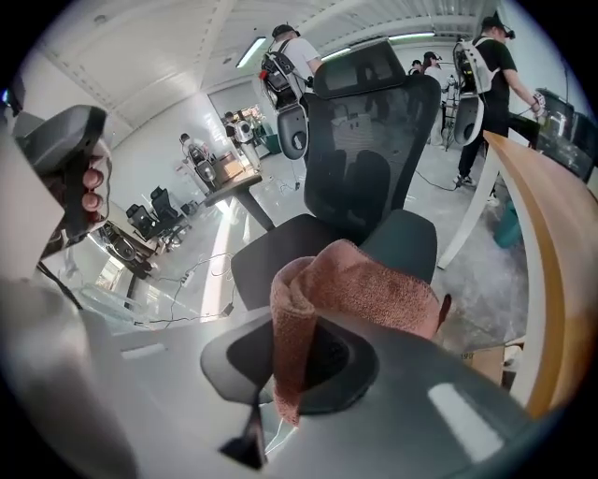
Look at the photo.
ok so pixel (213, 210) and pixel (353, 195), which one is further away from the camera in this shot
pixel (213, 210)

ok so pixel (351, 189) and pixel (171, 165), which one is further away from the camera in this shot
pixel (171, 165)

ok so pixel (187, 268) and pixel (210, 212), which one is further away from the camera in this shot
pixel (210, 212)

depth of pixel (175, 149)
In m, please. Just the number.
2.73

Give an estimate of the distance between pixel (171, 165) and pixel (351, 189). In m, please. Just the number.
4.55

